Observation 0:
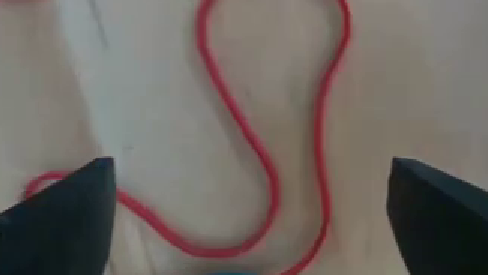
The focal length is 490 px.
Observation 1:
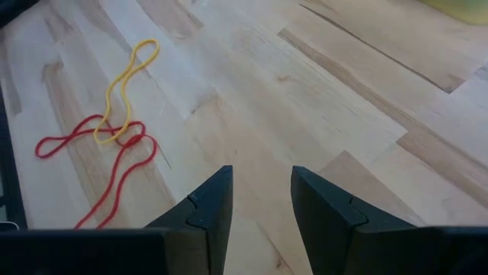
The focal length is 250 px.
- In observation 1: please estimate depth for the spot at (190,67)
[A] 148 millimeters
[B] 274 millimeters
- B
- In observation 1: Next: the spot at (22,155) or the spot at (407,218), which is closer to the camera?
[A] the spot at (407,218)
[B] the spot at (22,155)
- A
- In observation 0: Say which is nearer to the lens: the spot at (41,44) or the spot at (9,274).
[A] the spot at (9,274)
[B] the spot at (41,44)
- A
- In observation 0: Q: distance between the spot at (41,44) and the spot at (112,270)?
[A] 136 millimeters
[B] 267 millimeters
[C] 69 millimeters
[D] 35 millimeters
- C
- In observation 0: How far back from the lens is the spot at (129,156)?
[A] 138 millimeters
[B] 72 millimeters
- A
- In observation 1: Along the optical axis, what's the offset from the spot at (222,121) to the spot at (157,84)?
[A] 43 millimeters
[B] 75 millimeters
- A
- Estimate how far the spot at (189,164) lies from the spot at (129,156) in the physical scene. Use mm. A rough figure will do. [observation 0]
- 18 millimeters.
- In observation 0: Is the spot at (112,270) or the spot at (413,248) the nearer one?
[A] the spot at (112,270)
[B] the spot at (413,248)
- B
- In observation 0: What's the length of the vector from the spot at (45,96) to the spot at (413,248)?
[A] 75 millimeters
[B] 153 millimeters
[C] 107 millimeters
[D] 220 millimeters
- C
